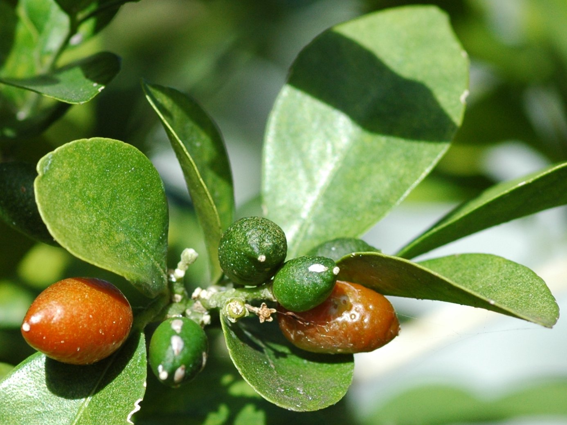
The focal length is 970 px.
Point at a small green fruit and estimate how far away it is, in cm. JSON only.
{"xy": [252, 250], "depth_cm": 9.6}
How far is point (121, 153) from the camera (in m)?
0.095
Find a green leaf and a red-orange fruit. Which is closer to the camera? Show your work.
Green leaf: at (361, 123), depth ≈ 11.9 cm
Red-orange fruit: at (342, 322), depth ≈ 9.8 cm
Depths: 9.8 < 11.9
Closer to the camera: red-orange fruit
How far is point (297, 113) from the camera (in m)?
0.121
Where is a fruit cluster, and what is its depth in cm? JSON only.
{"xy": [245, 265], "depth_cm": 9.8}
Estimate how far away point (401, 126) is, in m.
0.118
